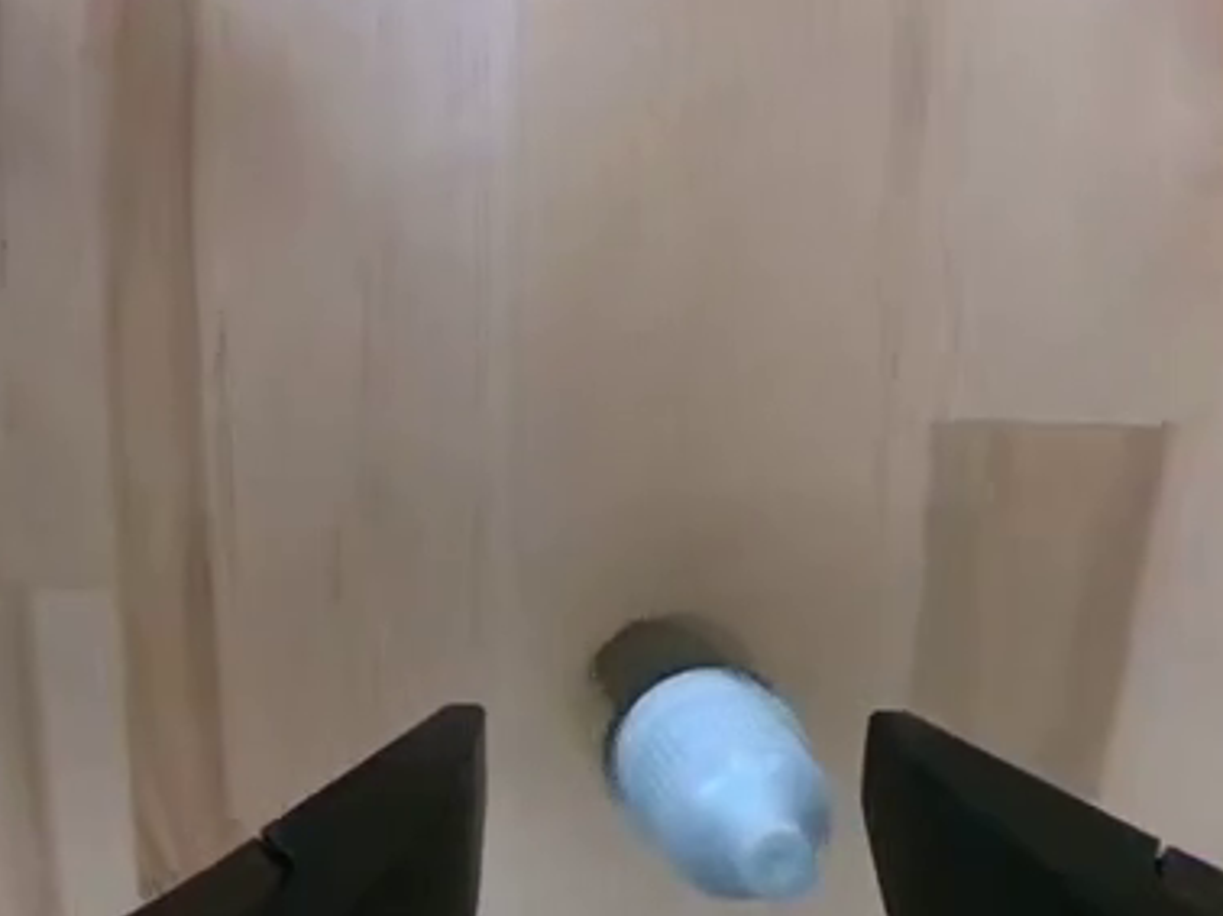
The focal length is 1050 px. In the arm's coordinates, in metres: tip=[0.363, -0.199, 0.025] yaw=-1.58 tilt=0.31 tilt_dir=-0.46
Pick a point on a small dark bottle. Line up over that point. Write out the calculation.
Small dark bottle: pixel (710, 759)
Where the gripper would land: (697, 764)
Gap right in the picture ≈ -0.005 m
Gap up in the picture ≈ 0.006 m
Picture right, in the arm's axes = (cos(yaw), sin(yaw)) = (cos(-1.58), sin(-1.58)) = (-0.009, -1.000)
Picture up, in the arm's axes = (-sin(yaw), cos(yaw)) = (1.000, -0.009)
Move = gap right × picture right + gap up × picture up = -0.005 × (-0.009, -1.000) + 0.006 × (1.000, -0.009) = (0.006, 0.005) m
Target = tip + move = (0.363, -0.199) + (0.006, 0.005) = (0.369, -0.194) m
Distance to move = √(0.006² + 0.005²) = 0.008 m
Lined up already (within 0.02 m)? 0.008 < 0.02, so yes
